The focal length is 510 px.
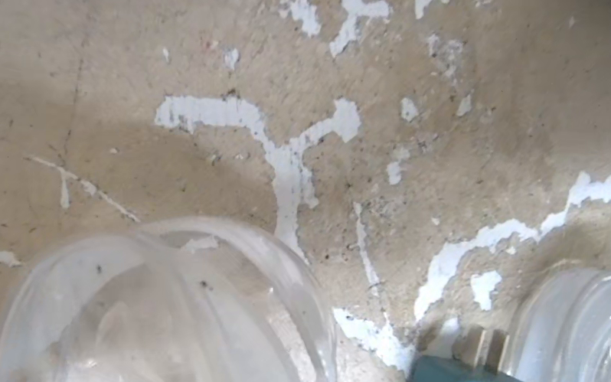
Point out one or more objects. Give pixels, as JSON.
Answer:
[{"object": "clear case", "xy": [142, 359]}]

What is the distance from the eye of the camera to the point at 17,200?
0.434 feet

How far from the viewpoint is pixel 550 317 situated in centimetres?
22.4

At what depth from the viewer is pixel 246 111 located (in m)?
0.165

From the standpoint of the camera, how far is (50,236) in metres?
0.136

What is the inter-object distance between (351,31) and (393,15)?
0.018m

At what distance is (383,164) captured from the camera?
0.193m

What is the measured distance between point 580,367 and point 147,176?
0.174 m

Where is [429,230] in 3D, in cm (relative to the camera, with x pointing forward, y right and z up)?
(20.5, 4.6, -1.5)

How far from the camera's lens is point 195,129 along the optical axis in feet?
0.515

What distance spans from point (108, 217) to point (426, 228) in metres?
0.118

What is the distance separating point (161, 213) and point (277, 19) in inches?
2.71

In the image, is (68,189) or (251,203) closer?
(68,189)

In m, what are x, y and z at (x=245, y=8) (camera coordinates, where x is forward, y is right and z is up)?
(0.164, -0.020, 0.052)

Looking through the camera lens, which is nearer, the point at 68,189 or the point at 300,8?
the point at 68,189

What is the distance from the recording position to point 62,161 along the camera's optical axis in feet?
0.452

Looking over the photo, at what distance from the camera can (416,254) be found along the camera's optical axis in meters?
0.202

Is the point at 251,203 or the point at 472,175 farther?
the point at 472,175
